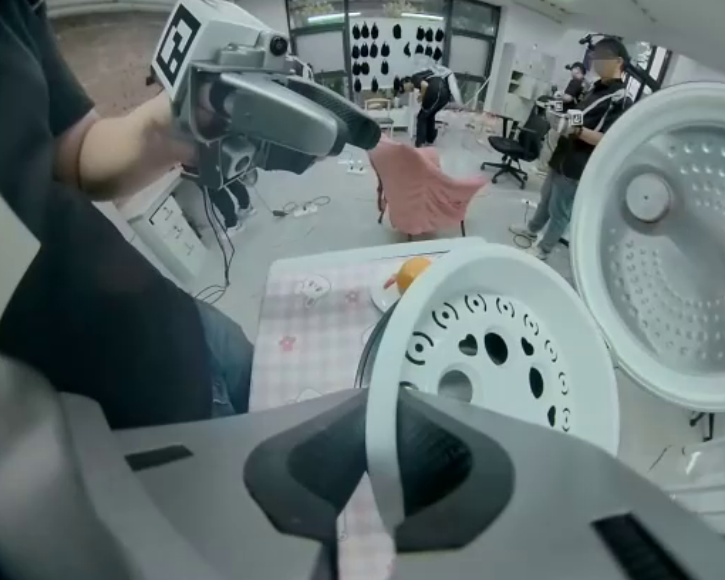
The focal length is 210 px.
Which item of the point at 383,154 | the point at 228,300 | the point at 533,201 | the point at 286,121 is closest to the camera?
the point at 286,121

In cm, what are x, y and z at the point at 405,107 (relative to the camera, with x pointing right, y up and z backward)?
(67.3, 319.2, -299.1)

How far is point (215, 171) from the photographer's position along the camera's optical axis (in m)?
0.160

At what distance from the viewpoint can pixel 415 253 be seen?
0.535 m

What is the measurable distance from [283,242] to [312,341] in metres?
1.706

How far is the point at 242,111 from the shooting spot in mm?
107

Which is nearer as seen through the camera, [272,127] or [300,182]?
[272,127]

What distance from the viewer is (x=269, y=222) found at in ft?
7.007

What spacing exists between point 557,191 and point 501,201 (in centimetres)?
96.2

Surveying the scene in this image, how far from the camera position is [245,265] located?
5.999 feet

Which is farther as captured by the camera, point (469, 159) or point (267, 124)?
point (469, 159)

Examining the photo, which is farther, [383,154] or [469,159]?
[469,159]

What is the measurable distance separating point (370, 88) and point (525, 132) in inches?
108.06

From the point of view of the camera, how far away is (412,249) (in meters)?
0.545

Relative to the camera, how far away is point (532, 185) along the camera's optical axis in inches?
81.75

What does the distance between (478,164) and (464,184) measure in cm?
201.9

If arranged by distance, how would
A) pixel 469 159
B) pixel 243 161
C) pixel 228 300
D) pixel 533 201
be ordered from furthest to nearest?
1. pixel 469 159
2. pixel 533 201
3. pixel 228 300
4. pixel 243 161

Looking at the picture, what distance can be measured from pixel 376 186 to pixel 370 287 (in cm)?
211.8

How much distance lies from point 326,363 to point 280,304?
0.181 m

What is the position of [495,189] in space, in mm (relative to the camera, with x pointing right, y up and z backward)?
(1521, 1175, -2061)

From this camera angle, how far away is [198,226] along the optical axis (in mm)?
2230

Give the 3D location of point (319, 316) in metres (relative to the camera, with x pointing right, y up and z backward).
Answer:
(-0.094, -0.057, -0.463)

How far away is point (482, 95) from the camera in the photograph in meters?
2.572
